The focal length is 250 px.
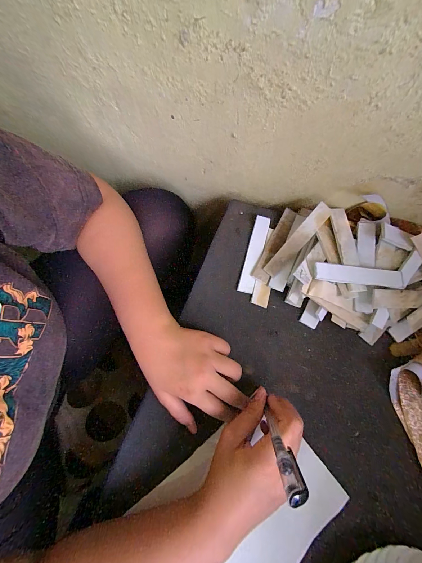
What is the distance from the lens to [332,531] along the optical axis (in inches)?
10.47

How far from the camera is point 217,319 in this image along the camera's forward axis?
1.029 ft

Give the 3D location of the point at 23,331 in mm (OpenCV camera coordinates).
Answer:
(-192, 51, 253)

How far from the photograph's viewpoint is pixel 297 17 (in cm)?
15.7

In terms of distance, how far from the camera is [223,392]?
0.266m

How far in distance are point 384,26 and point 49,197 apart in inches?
11.53

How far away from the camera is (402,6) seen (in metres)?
0.136

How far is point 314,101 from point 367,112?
4.2cm

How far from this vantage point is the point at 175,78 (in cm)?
23.2

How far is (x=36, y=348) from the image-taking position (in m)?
0.266

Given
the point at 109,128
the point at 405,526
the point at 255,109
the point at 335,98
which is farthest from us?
the point at 109,128

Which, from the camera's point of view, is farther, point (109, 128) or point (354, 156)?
point (109, 128)

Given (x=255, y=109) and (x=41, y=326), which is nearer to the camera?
(x=255, y=109)

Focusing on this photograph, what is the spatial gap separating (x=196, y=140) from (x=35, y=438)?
384 mm

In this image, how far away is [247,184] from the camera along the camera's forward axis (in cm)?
33.6

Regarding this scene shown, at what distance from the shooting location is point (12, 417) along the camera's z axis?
9.41 inches

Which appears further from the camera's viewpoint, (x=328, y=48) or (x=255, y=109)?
(x=255, y=109)

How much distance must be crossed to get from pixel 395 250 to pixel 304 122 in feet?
0.616

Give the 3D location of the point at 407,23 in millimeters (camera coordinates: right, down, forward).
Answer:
(113, -148, 142)

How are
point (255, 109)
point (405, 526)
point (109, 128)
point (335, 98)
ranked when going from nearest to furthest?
1. point (335, 98)
2. point (255, 109)
3. point (405, 526)
4. point (109, 128)

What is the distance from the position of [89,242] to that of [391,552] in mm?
465

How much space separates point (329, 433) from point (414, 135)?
0.314 m

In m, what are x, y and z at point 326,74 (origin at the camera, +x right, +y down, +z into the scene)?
(0.084, -0.152, 0.181)
